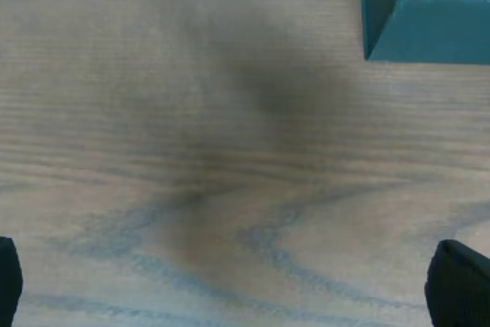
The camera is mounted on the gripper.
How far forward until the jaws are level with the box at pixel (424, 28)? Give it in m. ~0.203 metres.
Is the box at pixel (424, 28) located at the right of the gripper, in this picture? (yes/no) Yes.
